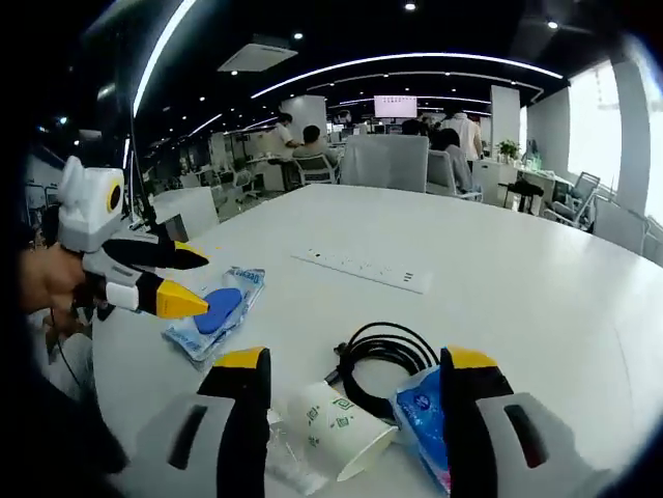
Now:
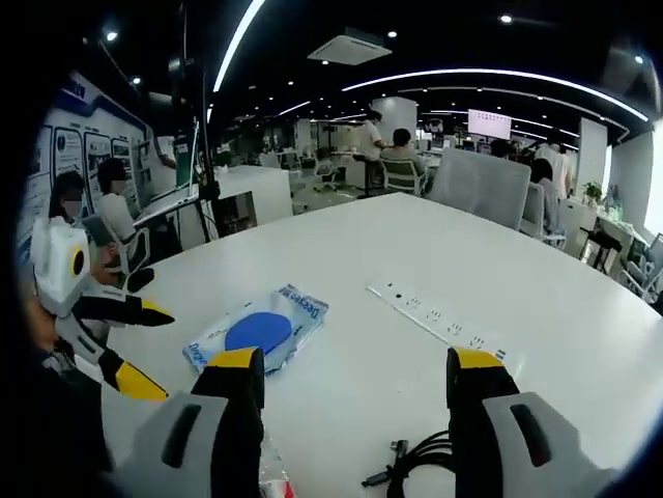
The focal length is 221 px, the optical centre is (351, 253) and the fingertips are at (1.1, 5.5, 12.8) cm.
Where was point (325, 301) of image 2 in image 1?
[261, 268]
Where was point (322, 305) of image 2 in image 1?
[260, 271]
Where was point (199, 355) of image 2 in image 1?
[178, 334]
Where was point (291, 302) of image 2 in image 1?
[237, 277]
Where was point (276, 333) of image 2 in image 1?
[231, 301]
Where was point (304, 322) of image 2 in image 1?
[249, 287]
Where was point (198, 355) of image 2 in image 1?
[176, 334]
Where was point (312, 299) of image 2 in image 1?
[251, 270]
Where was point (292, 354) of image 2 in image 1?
[246, 309]
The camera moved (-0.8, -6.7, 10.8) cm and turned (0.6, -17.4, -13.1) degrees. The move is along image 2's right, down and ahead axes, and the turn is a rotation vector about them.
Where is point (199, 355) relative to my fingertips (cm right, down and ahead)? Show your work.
Match in image 1: (178, 334)
Lens distortion: too large to triangulate
Depth by eye ~ 23.0 cm
Right of the camera ~ -21.3 cm
Down from the camera ~ 14.2 cm
Offset = (right, down, depth) - fingertips = (-21.3, 14.2, 23.0) - (1.1, 5.5, 12.8) = (-22.4, 8.7, 10.2) cm
If I closed now, would that point be between the fingertips? no
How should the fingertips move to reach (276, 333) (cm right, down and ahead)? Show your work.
Match in image 1: (231, 301)
Lens distortion: too large to triangulate
Depth by eye ~ 29.1 cm
Right of the camera ~ -10.9 cm
Down from the camera ~ 11.5 cm
Offset = (right, down, depth) - fingertips = (-10.9, 11.5, 29.1) - (1.1, 5.5, 12.8) = (-12.0, 6.0, 16.3) cm
If I closed now, would that point be between the fingertips? no
